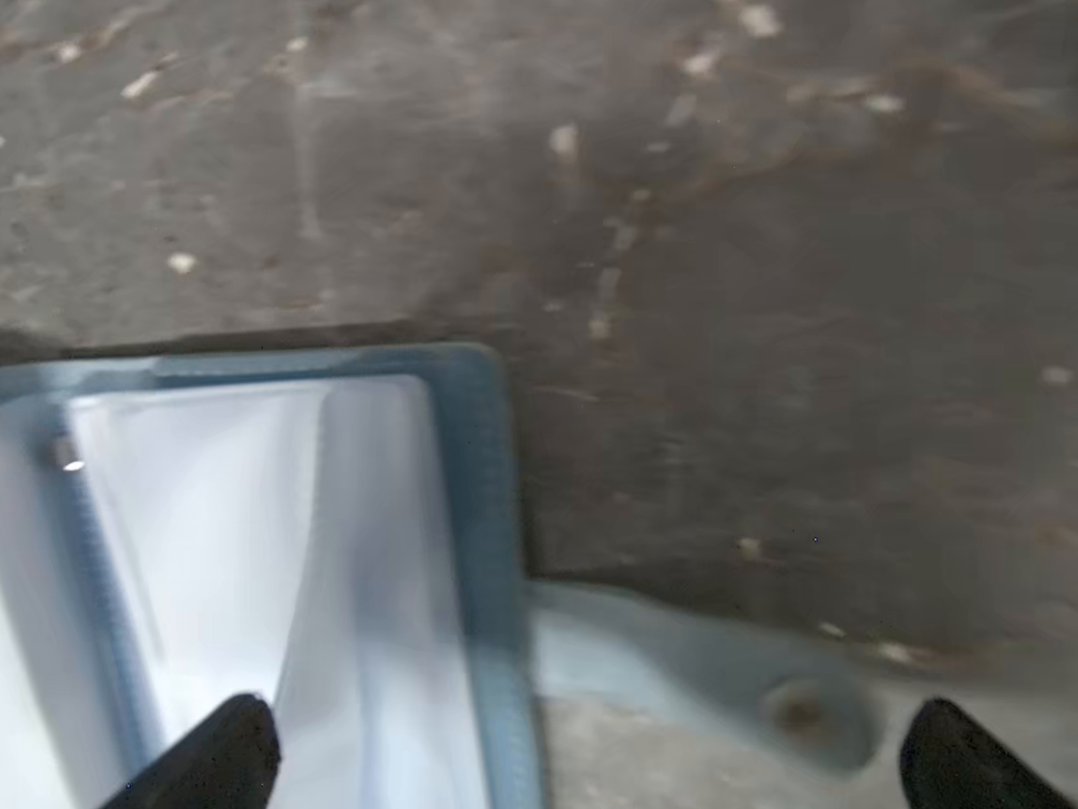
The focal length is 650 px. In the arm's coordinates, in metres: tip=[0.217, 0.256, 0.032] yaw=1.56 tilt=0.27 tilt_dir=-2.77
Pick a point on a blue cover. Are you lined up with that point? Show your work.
Blue cover: at (463, 374)
Where the gripper would land: (600, 632)
Gap right in the picture ~ -0.022 m
Gap up in the picture ~ 0.045 m
Picture right, in the arm's axes = (cos(yaw), sin(yaw)) = (cos(1.56), sin(1.56)) = (0.011, 1.000)
Picture up, in the arm's axes = (-sin(yaw), cos(yaw)) = (-1.000, 0.011)
Move = gap right * picture right + gap up * picture up = -0.022 * (0.011, 1.000) + 0.045 * (-1.000, 0.011) = (-0.045, -0.022) m
New position = tip + move = (0.217, 0.256) + (-0.045, -0.022) = (0.172, 0.234) m
Distance to move = sqrt((-0.045)**2 + (-0.022)**2) = 0.050 m
Lined up (within 0.02 m)? 0.050 >= 0.02, so no
